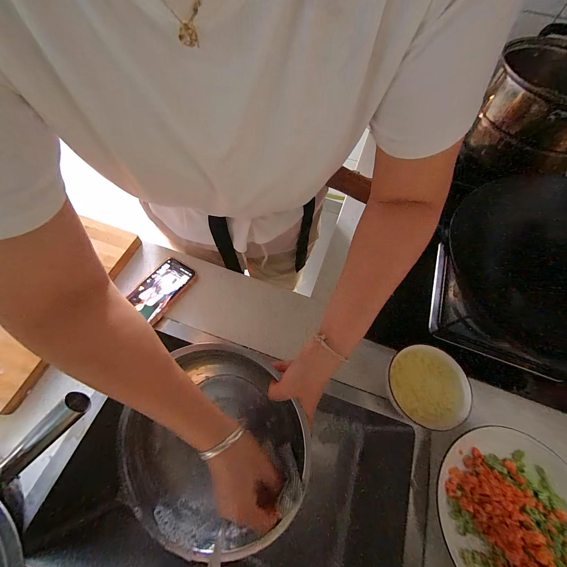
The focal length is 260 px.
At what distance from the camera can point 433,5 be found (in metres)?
0.135

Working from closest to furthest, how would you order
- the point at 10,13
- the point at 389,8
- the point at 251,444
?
the point at 10,13 → the point at 389,8 → the point at 251,444

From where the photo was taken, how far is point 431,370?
0.401 meters

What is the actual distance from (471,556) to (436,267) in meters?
0.426

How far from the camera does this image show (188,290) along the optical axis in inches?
18.77

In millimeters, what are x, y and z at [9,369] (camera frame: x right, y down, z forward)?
(-414, 130, 391)

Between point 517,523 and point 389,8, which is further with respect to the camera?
point 517,523

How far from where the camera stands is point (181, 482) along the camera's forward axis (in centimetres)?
33.5

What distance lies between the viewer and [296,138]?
0.193m

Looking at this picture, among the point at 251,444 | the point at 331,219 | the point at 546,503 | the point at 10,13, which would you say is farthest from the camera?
the point at 331,219

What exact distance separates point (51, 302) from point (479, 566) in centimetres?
56.9

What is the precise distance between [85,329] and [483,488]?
52.8 centimetres

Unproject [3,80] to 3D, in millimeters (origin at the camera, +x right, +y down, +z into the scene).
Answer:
(-142, -103, 131)

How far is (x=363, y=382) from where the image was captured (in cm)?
44.5

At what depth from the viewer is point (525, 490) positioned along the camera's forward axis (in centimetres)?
35.5

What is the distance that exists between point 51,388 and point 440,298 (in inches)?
26.42

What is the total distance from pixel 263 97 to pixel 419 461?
48.5 cm

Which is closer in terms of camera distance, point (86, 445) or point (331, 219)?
point (86, 445)

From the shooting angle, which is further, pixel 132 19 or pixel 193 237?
pixel 193 237

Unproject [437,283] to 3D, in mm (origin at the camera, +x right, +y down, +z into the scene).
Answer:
(299, 0, 502)

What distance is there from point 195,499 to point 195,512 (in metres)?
0.013

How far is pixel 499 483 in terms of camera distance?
1.174 ft

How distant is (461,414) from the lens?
14.35 inches
